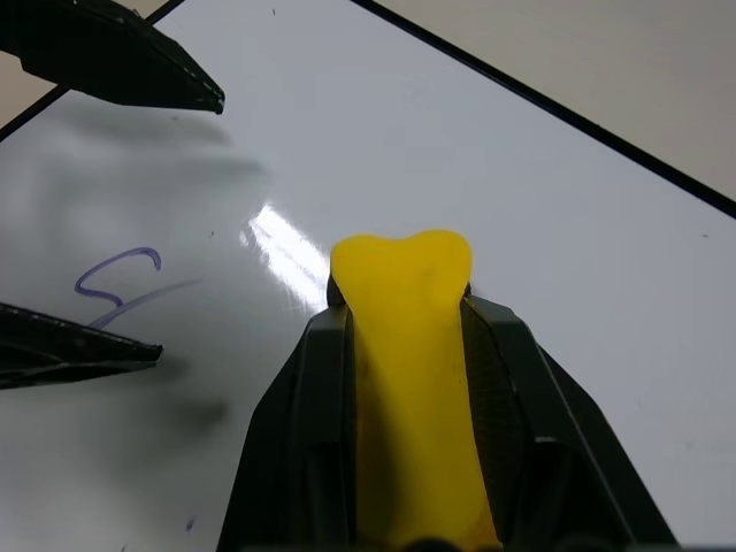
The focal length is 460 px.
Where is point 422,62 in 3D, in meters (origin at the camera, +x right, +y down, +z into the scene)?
(0.021, -0.074, 0.156)

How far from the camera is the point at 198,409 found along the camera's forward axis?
0.395 ft

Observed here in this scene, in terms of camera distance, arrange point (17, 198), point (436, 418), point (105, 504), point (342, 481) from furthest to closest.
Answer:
1. point (17, 198)
2. point (105, 504)
3. point (436, 418)
4. point (342, 481)

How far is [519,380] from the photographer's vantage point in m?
0.07

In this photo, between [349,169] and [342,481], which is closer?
[342,481]

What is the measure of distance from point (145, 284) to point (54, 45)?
6.7 centimetres

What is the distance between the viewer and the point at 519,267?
13.0 centimetres

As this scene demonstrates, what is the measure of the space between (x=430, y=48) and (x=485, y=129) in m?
0.04

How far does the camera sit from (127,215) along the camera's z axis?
0.14 metres

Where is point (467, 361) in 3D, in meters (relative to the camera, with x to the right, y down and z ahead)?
(0.021, 0.017, 0.091)

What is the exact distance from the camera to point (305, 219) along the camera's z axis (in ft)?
0.46

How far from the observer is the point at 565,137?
143 mm

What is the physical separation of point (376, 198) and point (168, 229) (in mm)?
66

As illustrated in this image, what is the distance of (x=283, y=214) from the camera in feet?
0.46

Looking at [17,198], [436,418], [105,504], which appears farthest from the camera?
[17,198]

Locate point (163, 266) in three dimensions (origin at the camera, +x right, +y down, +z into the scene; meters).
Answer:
(-0.060, -0.003, 0.137)

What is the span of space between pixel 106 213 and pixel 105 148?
0.96 inches

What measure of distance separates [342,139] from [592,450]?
117mm

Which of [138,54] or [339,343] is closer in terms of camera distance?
[339,343]

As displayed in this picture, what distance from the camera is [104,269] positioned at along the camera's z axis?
5.44 inches

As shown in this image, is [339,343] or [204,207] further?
[204,207]

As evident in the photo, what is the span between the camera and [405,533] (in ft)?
0.28
